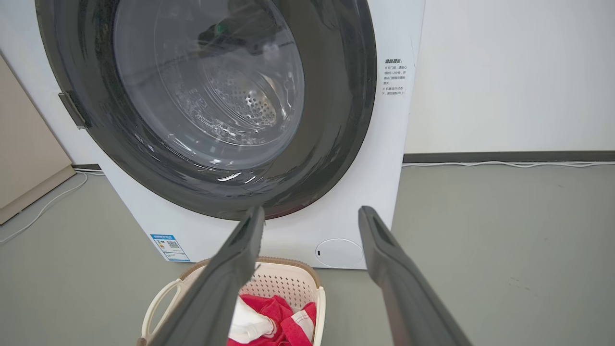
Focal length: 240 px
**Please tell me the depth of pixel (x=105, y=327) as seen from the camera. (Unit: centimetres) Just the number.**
57.7

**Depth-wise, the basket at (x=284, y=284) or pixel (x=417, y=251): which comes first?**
basket at (x=284, y=284)

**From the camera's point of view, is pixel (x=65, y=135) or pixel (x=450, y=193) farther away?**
pixel (x=65, y=135)

